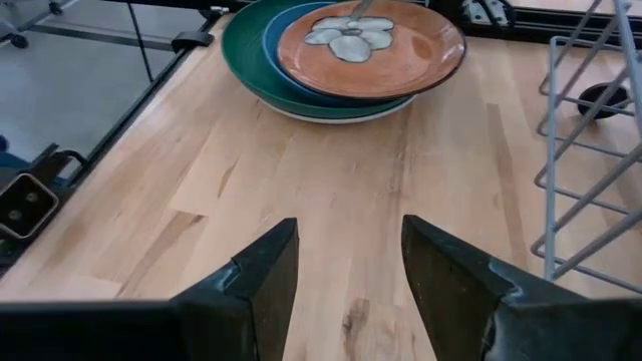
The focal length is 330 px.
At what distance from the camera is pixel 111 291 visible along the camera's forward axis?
253mm

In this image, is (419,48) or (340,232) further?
(419,48)

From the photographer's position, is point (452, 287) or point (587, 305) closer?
point (587, 305)

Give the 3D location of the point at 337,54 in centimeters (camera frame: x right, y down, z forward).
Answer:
(1.9, -14.1, 36.4)

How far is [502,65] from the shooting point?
443 mm

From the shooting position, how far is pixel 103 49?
1790 millimetres

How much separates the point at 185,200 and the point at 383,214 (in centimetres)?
18.6

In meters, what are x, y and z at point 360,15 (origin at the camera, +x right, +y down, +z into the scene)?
(0.050, -0.207, 0.406)

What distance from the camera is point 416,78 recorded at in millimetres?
336

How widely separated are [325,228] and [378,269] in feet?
0.189

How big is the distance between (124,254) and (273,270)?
0.258 metres

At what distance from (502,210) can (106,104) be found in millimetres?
1712

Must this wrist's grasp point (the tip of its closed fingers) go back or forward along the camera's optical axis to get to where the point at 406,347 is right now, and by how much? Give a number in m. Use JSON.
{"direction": "forward", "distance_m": 0.119}

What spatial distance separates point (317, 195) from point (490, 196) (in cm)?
16.4

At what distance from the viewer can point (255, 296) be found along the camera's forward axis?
0.060m

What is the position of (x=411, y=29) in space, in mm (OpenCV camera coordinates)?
(109, -181, 386)

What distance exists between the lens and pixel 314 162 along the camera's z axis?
0.335 m

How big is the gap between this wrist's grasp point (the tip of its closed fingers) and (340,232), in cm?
17.8

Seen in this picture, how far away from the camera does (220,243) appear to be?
0.916 ft

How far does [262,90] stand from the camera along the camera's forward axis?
1.077 ft

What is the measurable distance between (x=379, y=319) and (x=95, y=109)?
5.542 ft

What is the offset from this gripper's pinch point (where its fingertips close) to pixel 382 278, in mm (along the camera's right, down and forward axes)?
(39, 59, 150)

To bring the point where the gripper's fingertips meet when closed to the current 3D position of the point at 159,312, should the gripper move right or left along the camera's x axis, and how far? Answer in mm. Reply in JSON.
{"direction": "left", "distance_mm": 28}

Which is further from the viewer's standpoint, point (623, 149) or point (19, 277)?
point (623, 149)

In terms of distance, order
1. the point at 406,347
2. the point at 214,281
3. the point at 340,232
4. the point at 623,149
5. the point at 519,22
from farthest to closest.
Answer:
the point at 519,22 > the point at 623,149 > the point at 340,232 > the point at 406,347 > the point at 214,281

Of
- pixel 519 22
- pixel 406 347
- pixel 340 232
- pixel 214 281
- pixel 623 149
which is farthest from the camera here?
pixel 519 22

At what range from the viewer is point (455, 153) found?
342 millimetres
